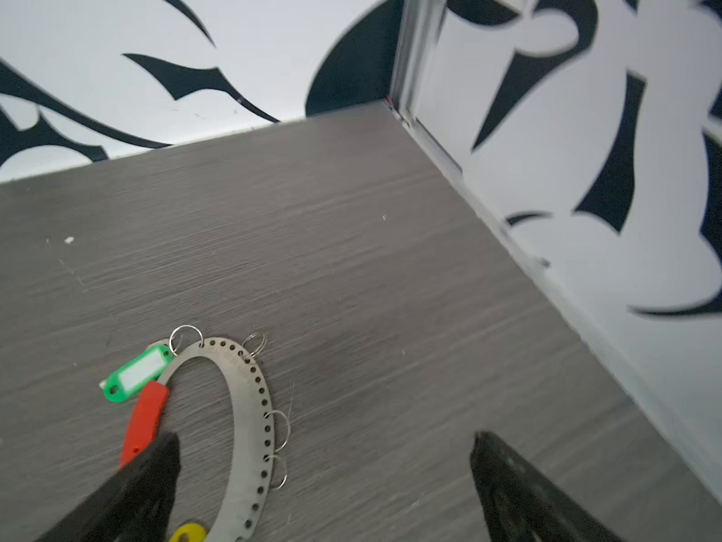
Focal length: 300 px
What's the length of the vector from the green tag at pixel (136, 373) to the red sleeve at pixel (145, 422)?
A. 39mm
B. 18mm

A

Given the red sleeve at pixel (145, 422) and the point at (614, 206), return the one closer to the camera.
A. the red sleeve at pixel (145, 422)
B. the point at (614, 206)

A

What is the distance between the point at (614, 206) and the point at (95, 443), measured point to point?
A. 211mm
B. 440mm

B

